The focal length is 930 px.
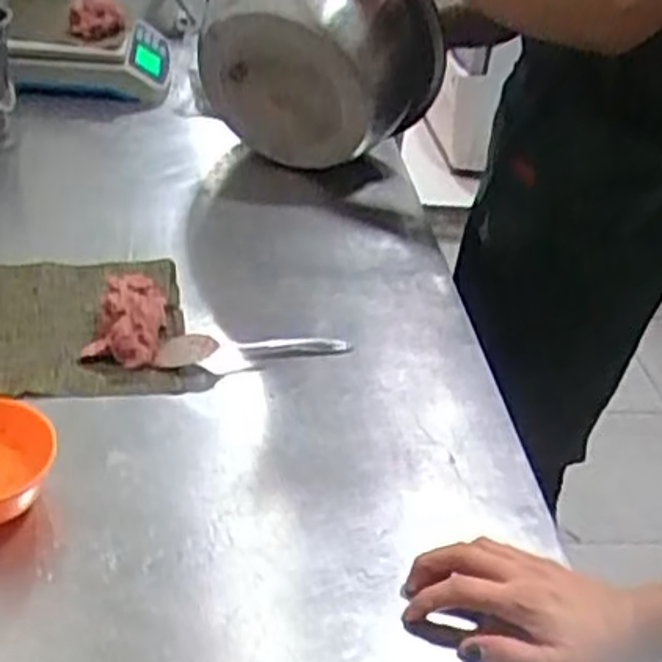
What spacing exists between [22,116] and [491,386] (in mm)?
717

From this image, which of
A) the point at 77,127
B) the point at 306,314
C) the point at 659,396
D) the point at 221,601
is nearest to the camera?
the point at 221,601

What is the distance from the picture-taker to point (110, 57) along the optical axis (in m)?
1.26

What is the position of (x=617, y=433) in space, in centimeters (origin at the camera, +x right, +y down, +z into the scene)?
(64.1, 23.1, 208.5)

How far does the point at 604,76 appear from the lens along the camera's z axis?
2.953 feet

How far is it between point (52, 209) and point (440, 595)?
26.82 inches

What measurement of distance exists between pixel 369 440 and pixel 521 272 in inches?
18.62

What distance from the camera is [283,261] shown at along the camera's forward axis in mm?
924

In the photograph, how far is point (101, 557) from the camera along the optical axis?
23.75 inches

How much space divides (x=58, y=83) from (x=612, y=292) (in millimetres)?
747

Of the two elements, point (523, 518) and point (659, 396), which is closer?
point (523, 518)

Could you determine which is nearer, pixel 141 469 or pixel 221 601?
pixel 221 601

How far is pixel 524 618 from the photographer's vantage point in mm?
548

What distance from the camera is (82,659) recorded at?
528mm

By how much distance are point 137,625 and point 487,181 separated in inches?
30.18

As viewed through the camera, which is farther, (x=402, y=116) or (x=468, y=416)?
(x=402, y=116)

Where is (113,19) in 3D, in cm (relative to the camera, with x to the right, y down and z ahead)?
(-30.0, -42.8, 130.0)

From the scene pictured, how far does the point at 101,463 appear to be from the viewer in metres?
0.68

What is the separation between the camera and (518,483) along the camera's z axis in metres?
0.69

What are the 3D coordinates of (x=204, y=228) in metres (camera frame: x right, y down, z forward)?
(-0.132, -0.106, 0.971)

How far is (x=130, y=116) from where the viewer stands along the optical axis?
1.19m

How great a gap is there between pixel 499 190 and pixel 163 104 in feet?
1.45

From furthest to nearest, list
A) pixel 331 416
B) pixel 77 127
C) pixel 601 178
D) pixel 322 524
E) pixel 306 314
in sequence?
pixel 77 127, pixel 601 178, pixel 306 314, pixel 331 416, pixel 322 524
